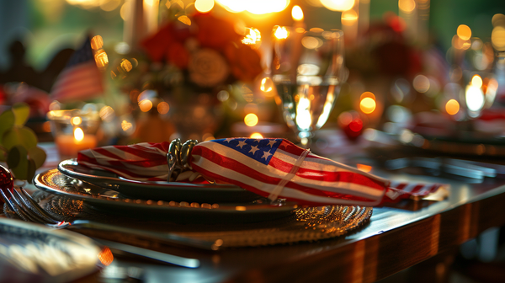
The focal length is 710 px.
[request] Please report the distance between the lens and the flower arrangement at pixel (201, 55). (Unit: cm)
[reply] 131.0
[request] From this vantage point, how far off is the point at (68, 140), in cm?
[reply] 112.5
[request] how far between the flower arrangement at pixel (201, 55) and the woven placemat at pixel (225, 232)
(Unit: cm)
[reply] 69.7
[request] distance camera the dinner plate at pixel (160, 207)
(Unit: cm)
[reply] 65.3
